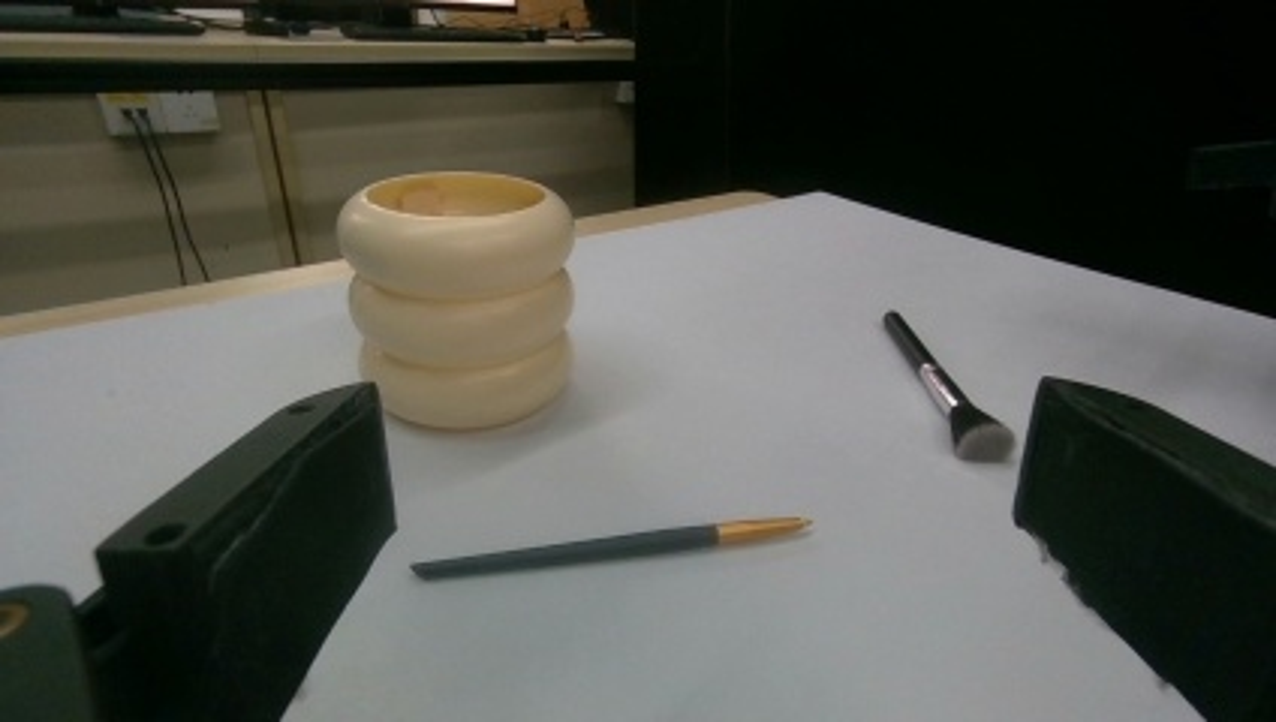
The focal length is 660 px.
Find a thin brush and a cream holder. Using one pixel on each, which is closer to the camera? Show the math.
Thin brush: at (982, 434), depth ~ 30.0 cm
Cream holder: at (452, 239), depth ~ 25.5 cm
Depths: 25.5 < 30.0
Answer: cream holder
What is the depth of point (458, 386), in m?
0.284
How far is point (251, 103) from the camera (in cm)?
127.9
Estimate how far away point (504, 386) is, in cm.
29.1
